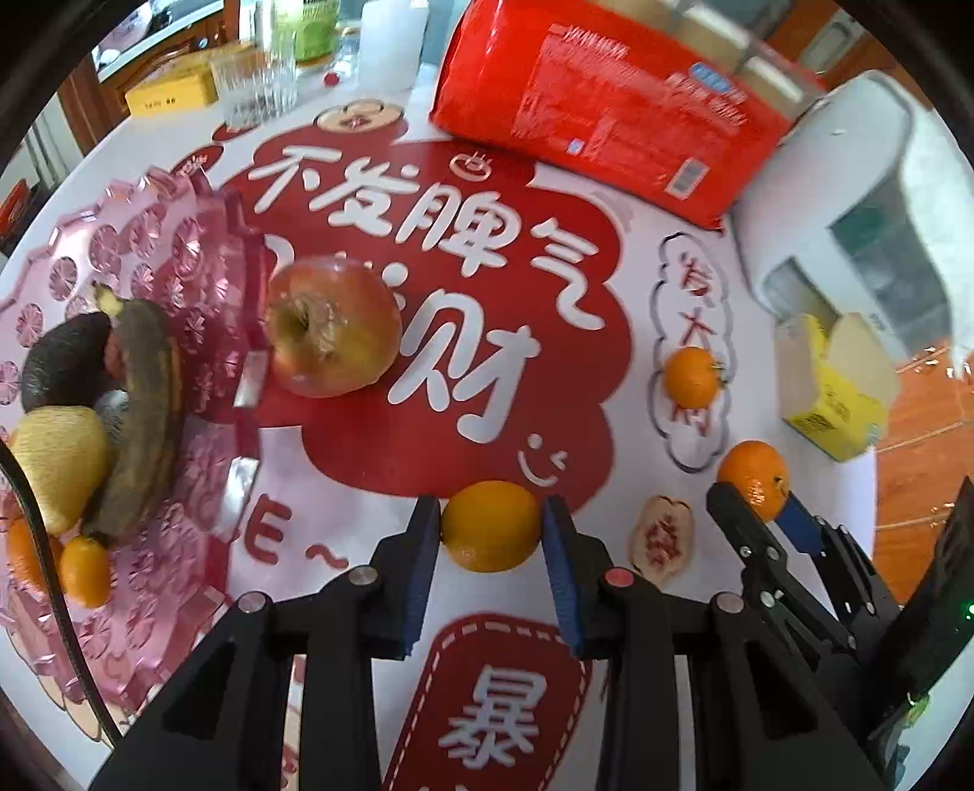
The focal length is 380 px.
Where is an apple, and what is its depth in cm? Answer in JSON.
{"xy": [332, 325], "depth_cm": 13.3}
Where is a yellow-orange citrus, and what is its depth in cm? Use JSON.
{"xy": [490, 526], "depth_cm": 11.3}
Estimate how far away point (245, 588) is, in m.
0.141
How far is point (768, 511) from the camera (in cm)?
14.2
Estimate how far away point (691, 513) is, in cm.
20.6
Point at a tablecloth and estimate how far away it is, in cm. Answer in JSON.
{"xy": [609, 303], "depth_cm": 23.4}
